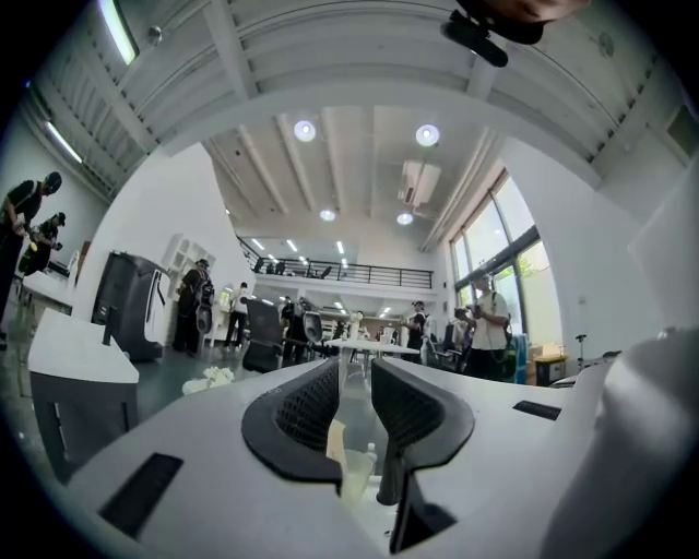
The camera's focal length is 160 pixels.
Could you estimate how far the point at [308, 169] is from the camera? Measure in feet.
16.1

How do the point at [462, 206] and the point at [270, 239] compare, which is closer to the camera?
point at [462, 206]

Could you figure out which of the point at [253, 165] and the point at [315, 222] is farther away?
point at [315, 222]

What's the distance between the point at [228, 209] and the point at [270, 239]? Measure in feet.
7.2

